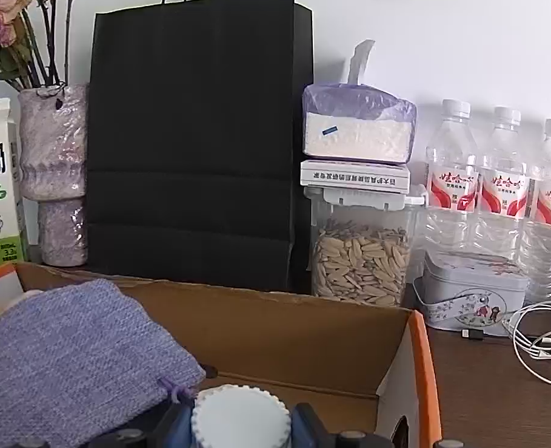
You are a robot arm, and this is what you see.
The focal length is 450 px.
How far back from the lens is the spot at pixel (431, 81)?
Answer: 49.6 cm
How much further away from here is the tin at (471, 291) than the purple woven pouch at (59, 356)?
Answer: 21.2 cm
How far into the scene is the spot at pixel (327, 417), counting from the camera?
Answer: 26.9 cm
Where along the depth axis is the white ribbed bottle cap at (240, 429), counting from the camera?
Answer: 13.3 cm
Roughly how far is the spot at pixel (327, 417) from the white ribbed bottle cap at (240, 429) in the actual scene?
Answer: 15.5 cm
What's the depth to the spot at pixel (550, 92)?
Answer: 45.8 cm
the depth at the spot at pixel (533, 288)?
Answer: 45.6 cm
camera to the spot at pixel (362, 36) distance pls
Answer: 50.5 cm
